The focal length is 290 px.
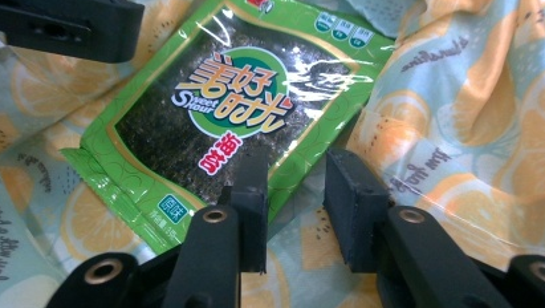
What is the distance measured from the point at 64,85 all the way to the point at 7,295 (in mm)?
101

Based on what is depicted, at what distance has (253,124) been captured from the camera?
0.13 m

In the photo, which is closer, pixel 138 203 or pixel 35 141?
pixel 138 203

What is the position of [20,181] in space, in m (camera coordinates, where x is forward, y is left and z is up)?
(0.158, 0.139, -0.015)

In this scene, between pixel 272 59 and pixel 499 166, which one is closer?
pixel 499 166

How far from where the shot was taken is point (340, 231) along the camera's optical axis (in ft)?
0.26

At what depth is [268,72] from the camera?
13.9 cm

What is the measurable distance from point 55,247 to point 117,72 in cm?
9.5

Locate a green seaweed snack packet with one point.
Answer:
(218, 106)

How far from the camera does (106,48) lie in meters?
0.11

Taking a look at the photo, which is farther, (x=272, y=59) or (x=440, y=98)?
(x=272, y=59)

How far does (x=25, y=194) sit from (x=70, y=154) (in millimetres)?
40

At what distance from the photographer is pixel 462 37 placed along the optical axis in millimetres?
94

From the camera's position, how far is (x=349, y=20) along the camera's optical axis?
0.14m

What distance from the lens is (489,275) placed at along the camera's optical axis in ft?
0.18

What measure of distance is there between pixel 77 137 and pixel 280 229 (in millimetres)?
133

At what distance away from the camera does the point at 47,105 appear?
0.15 meters

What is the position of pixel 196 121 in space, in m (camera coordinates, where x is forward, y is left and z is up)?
(0.136, 0.036, 0.015)
